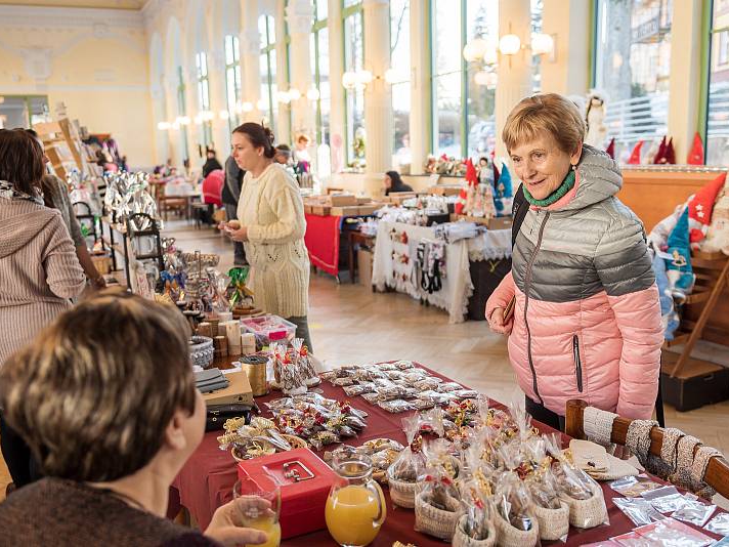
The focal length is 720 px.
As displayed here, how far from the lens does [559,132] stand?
2.02m

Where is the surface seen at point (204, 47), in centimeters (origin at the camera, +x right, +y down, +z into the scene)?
(-527, -743, 2369)

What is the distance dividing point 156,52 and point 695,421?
26.0 m

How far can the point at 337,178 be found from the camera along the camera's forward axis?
1442cm

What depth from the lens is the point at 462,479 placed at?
1571 mm

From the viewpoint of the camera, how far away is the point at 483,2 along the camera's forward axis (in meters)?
10.6

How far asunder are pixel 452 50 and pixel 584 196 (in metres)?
9.77

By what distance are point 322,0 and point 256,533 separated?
1540cm

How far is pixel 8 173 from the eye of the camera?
2.70 m

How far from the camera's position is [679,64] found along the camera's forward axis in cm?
682

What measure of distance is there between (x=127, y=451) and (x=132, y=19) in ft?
93.9

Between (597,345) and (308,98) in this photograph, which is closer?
(597,345)

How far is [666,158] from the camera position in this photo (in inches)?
271

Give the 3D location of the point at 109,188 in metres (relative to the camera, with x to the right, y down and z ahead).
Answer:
(-1.57, -0.52, 4.41)

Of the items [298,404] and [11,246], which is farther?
[11,246]

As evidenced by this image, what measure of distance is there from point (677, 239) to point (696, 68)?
300 cm

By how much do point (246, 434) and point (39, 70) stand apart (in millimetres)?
26811

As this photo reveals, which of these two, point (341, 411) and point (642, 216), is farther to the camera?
point (642, 216)

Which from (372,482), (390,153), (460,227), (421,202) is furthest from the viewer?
(390,153)

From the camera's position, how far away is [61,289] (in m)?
2.66

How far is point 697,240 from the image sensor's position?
462 centimetres

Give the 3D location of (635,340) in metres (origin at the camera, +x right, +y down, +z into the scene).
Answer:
(0.76, 0.19, 2.03)

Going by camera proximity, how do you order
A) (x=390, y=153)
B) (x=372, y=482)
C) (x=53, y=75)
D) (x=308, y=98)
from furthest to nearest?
1. (x=53, y=75)
2. (x=308, y=98)
3. (x=390, y=153)
4. (x=372, y=482)
